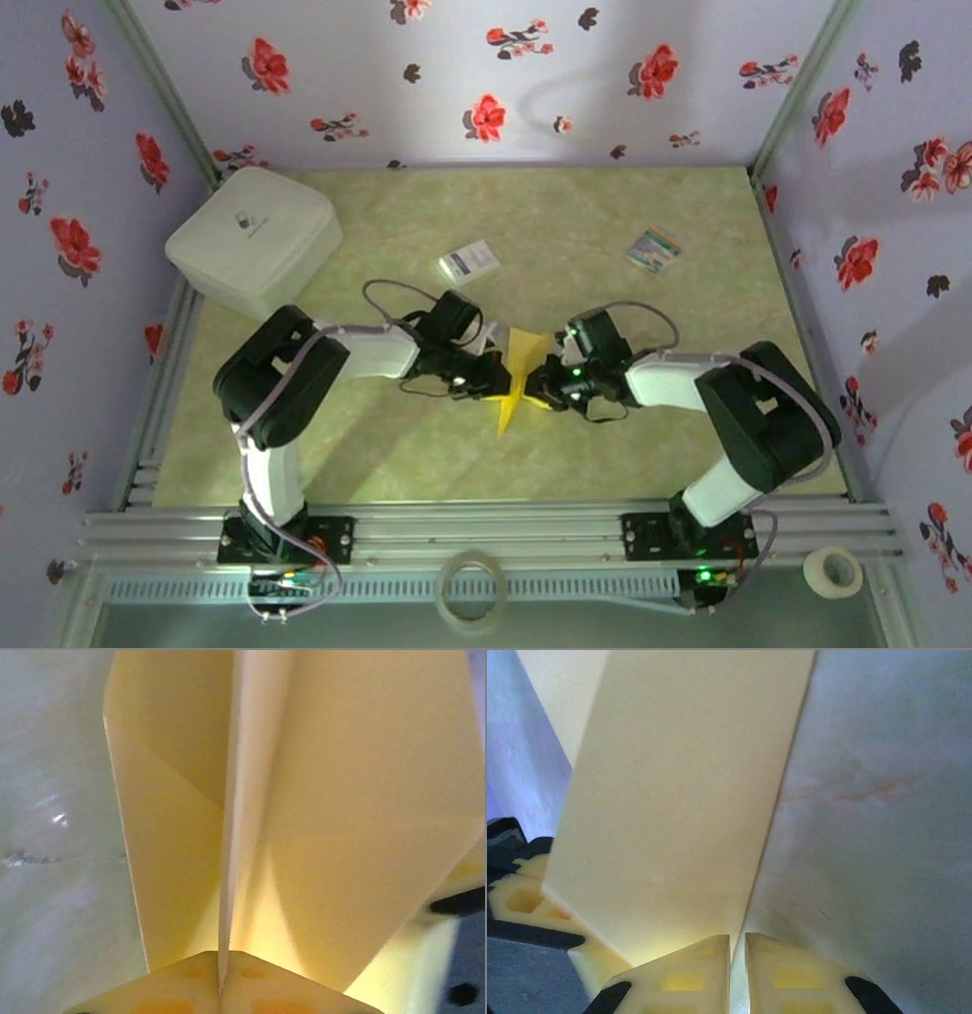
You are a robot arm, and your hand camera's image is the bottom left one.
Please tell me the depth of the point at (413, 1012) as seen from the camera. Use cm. 8.7 centimeters
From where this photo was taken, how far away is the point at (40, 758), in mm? 58 millimeters
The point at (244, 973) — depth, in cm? 8.1 centimeters
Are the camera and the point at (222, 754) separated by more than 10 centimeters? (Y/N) N
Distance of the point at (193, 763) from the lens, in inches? 2.9 inches
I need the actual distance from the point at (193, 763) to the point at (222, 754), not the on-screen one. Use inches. 0.2 inches
